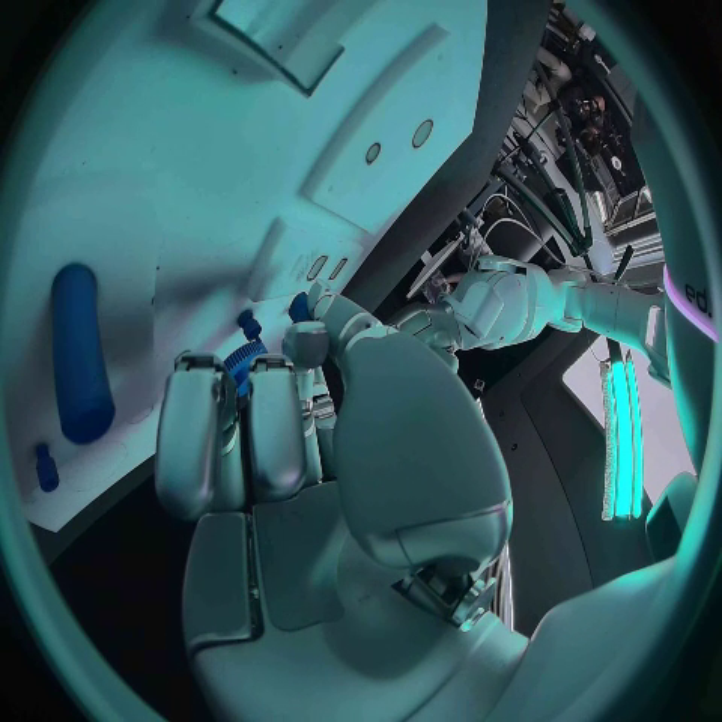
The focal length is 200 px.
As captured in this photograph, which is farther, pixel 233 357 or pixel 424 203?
pixel 424 203

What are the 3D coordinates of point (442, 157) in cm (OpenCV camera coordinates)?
(9.2, -17.0, 16.0)

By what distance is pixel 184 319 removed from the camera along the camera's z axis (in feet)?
0.297

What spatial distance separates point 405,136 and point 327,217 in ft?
0.233

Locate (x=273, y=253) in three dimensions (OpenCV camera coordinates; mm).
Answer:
(-49, -51, 108)

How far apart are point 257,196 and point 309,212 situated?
40mm

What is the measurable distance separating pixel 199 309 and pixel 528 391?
118.77 inches

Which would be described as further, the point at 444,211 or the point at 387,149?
the point at 444,211

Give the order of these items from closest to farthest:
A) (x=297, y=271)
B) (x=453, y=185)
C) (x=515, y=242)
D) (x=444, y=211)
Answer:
(x=297, y=271)
(x=453, y=185)
(x=444, y=211)
(x=515, y=242)

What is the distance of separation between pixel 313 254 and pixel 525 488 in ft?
7.101

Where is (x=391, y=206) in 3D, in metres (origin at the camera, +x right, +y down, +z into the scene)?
(0.036, -0.121, 0.176)

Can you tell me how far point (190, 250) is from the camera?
68 mm

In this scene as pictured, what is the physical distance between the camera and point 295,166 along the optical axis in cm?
8.0

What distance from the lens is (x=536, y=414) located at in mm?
1699

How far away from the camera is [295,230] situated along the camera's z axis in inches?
4.29

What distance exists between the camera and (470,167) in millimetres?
257

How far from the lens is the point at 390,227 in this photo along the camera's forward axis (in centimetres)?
23.5

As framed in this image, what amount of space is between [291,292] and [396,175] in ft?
0.378

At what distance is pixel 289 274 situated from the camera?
0.448ft

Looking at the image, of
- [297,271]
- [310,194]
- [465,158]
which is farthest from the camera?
[465,158]

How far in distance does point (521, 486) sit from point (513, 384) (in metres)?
1.457

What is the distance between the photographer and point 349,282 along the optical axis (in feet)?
0.913

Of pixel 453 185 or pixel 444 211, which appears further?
pixel 444 211
